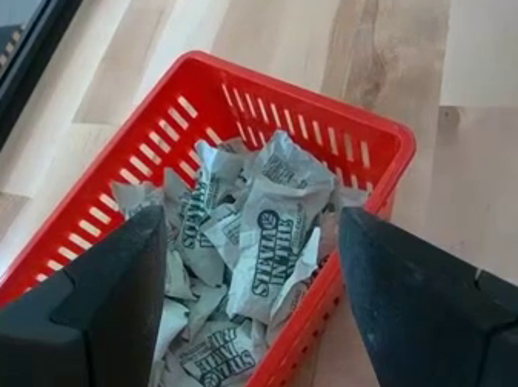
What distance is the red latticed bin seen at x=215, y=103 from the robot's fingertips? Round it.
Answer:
13 centimetres.
